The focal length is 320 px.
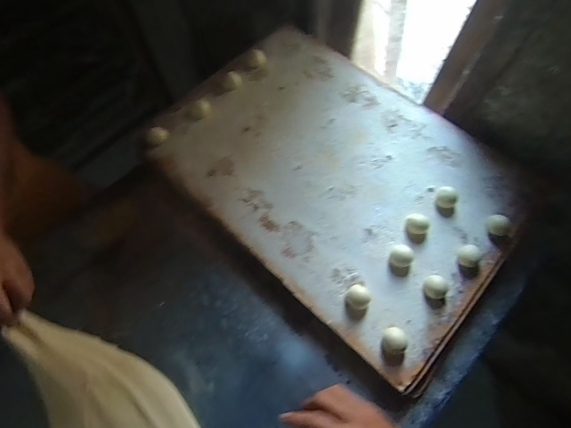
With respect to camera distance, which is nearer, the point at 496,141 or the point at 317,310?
the point at 317,310

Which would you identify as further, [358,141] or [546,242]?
[546,242]

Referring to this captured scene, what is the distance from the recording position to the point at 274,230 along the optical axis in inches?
20.47

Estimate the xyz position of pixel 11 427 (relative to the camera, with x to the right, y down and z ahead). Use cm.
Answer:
(-37.0, 28.8, 43.7)

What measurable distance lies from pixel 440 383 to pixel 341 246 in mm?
236

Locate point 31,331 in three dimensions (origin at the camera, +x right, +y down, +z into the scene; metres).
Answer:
(-0.340, 0.157, 0.432)

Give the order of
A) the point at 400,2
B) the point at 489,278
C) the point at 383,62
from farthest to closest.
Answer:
the point at 383,62
the point at 400,2
the point at 489,278

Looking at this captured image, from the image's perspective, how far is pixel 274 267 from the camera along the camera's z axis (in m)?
0.493

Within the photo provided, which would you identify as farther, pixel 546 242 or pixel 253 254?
pixel 546 242

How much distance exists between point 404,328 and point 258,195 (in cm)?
30.0

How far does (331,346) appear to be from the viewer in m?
0.475

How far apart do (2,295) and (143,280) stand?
174 millimetres

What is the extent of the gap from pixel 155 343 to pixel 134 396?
2.86 inches

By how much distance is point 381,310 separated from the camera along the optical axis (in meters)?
0.465

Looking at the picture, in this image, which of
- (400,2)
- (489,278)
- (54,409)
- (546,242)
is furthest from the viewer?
(400,2)

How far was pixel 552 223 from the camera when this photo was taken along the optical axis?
2.058 ft

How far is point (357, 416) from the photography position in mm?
345

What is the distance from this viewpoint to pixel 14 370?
44.9 centimetres

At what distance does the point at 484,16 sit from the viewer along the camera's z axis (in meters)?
0.530

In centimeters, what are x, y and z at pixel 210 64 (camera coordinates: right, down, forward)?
(-25.0, -49.5, 107.1)

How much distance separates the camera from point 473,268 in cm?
48.6

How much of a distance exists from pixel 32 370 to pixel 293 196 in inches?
17.10

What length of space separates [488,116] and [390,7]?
2.713ft
